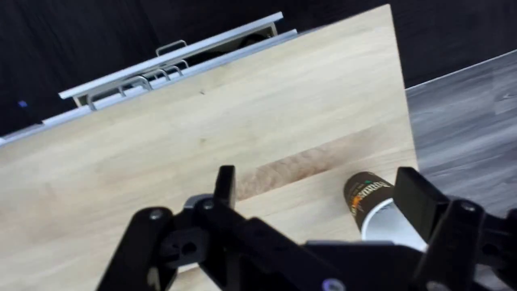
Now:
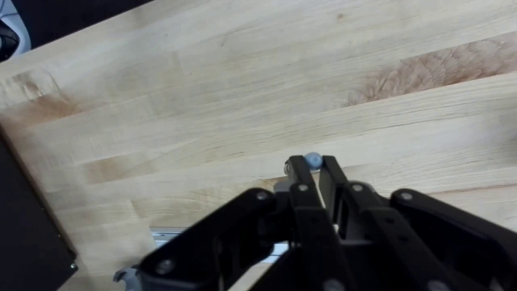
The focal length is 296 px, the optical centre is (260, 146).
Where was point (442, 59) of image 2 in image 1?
[286, 164]
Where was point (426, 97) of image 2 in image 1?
[281, 192]
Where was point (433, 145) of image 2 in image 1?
[295, 226]
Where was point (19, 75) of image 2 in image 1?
out of view
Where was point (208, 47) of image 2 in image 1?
[84, 174]
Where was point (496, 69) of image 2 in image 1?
[324, 167]
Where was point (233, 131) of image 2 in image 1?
hidden
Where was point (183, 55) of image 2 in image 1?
[57, 184]
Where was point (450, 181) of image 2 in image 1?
hidden
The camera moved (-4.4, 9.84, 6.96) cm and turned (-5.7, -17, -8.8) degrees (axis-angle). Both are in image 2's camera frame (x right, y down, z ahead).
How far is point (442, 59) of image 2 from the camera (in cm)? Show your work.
Same point in image 1: (286, 164)
Lens distortion: small
With the camera's turn undone = (286, 164) rotated by (5.7, 17, 8.8) degrees = (378, 146)
Disparity in y = 146 - 59 = 87 px
Pixels from centre = 146 - 146 = 0 px
Depth = (focal length · move down - pixels from centre · move ahead) / disparity = (296 · 9.84 - 0 · 6.96) / 87 = (2912.64 - 0) / 87 = 2912.64 / 87 = 33.5 cm
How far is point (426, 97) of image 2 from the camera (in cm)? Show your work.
Same point in image 1: (281, 192)
Lens distortion: small
With the camera's turn undone = (281, 192) rotated by (5.7, 17, 8.8) degrees = (367, 174)
Disparity in y = 174 - 97 = 77 px
Pixels from centre = 174 - 146 = 28 px
Depth = (focal length · move down - pixels from centre · move ahead) / disparity = (296 · 9.84 - 28 · 6.96) / 77 = (2912.64 - 194.88) / 77 = 2717.76 / 77 = 35.3 cm
